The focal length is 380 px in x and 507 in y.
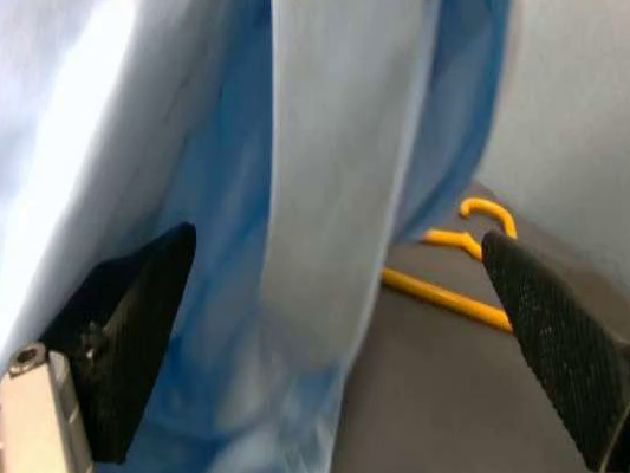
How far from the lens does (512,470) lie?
24.0 centimetres

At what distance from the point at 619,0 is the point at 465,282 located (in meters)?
0.28

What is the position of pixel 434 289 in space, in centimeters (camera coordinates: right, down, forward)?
(10.3, 3.4, 33.6)

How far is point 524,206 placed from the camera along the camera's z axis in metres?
0.53

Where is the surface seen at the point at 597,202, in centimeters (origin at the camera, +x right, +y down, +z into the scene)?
(31.8, -2.8, 43.9)

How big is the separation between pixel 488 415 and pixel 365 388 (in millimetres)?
85

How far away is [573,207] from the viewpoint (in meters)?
0.46

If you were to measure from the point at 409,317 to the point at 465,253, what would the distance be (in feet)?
0.38

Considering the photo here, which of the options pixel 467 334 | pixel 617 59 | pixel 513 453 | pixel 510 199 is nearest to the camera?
pixel 513 453

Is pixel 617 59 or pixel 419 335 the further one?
pixel 617 59

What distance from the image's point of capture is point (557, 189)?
0.48m

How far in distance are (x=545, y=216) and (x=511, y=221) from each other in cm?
6.4

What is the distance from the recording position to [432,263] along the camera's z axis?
1.258ft

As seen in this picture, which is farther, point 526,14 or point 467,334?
point 526,14

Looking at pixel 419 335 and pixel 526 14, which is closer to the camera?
pixel 419 335

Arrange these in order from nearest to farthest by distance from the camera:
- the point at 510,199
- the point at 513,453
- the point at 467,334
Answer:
the point at 513,453
the point at 467,334
the point at 510,199

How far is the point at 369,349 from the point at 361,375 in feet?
0.07

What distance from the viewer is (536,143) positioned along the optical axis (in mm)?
505

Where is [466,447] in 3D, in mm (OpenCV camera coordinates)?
(97, 101, 247)

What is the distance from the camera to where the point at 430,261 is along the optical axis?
1.264 ft

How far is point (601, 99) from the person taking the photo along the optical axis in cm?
43.1

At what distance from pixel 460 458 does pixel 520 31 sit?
0.45 m

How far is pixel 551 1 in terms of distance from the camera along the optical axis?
476 millimetres
